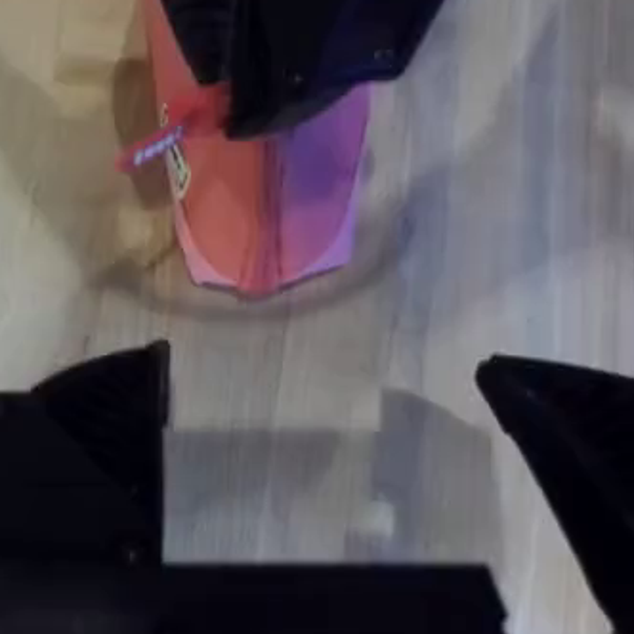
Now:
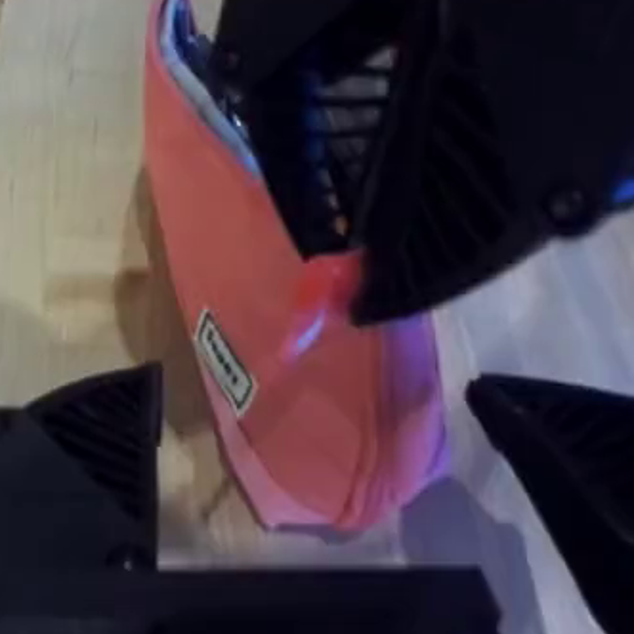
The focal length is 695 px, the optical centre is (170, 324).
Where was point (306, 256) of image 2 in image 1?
[199, 68]
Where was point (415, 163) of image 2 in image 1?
[246, 6]
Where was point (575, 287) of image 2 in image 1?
[529, 119]
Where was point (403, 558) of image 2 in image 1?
[300, 322]
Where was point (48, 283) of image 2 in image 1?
[60, 63]
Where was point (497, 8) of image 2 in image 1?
out of view
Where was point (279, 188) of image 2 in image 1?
[175, 11]
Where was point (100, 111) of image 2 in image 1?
out of view
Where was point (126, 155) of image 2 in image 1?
out of view
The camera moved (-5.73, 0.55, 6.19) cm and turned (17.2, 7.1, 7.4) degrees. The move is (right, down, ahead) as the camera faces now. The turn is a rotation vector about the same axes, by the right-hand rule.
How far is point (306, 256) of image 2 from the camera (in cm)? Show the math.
Same point in image 1: (199, 68)
Lens distortion: small
Without the rotation = (199, 68) rotated by (-17.2, -7.1, -7.4) degrees = (95, 290)
Parallax in x = 95 − 306 = -211 px
Pixels from centre = 95 − 170 = -75 px
Depth = (focal length × move right − pixels from centre × move ahead) / parallax = (695 × (-5.73) − (-75) × 6.19) / (-211) = (-3982.35 − (-464.25)) / (-211) = -3518.1 / (-211) = 16.7 cm
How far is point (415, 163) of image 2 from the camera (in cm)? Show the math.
Same point in image 1: (246, 6)
Lens distortion: small
Without the rotation = (246, 6) rotated by (-17.2, -7.1, -7.4) degrees = (131, 233)
Parallax in x = 131 − 415 = -284 px
Pixels from centre = 131 − 170 = -39 px
Depth = (focal length × move right − pixels from centre × move ahead) / parallax = (695 × (-5.73) − (-39) × 6.19) / (-284) = (-3982.35 − (-241.41)) / (-284) = -3740.94 / (-284) = 13.2 cm
